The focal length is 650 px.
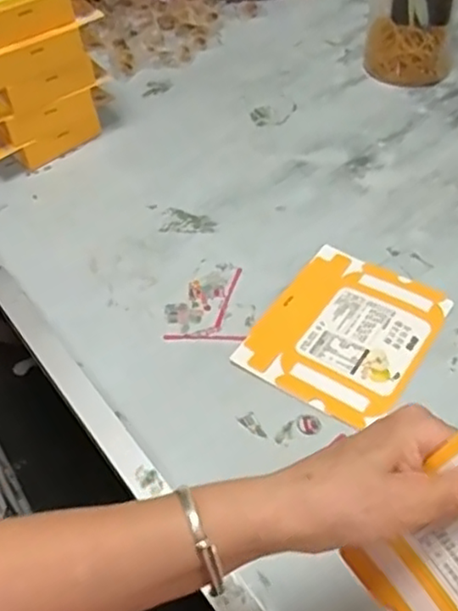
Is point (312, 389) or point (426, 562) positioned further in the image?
point (312, 389)

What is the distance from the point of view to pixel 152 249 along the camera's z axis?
2.159ft

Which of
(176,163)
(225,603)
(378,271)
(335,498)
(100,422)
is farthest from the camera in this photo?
(176,163)

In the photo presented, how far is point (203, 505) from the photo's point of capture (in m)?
0.326

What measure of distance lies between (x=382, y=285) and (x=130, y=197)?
293mm

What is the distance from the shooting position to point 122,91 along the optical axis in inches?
33.93

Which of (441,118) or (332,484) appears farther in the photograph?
(441,118)

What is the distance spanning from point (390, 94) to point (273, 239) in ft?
0.992

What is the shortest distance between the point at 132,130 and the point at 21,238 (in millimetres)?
213

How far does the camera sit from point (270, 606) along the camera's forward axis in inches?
17.14

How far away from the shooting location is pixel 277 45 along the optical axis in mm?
927

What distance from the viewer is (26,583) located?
1.030 feet

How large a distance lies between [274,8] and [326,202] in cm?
45.8

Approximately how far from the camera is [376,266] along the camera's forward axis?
2.089 feet

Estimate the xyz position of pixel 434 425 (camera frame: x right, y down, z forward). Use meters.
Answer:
(0.100, 0.058, 0.317)

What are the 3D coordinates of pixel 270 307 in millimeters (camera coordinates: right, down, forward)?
(38, 2, 602)

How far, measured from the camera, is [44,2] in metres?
0.669

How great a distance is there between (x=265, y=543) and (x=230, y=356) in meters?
0.262

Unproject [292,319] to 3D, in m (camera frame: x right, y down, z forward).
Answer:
(0.057, 0.013, 0.593)

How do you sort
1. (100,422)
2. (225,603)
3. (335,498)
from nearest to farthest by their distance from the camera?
1. (335,498)
2. (225,603)
3. (100,422)

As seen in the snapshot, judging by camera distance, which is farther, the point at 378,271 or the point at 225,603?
the point at 378,271

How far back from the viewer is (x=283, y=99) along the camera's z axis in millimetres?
831

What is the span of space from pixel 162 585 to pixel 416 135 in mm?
619
